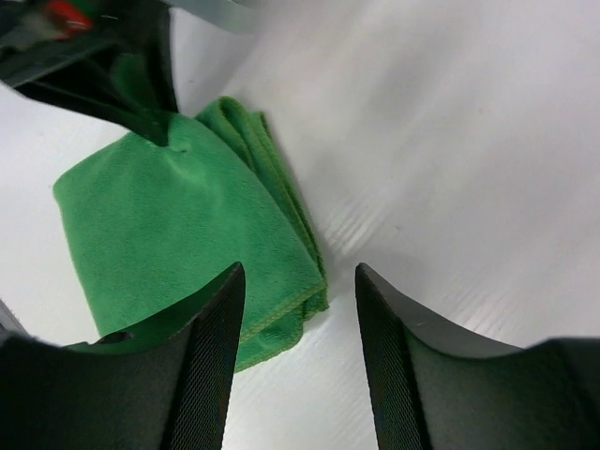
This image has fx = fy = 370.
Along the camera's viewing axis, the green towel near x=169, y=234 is 0.223m out.
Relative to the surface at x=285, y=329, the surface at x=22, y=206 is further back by 0.094m.
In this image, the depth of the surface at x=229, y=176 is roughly 0.207m.
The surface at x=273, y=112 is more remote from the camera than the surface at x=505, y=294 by 0.045m.
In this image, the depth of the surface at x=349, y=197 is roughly 0.219m.
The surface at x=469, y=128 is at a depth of 0.201m.
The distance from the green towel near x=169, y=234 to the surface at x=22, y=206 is 0.168m.
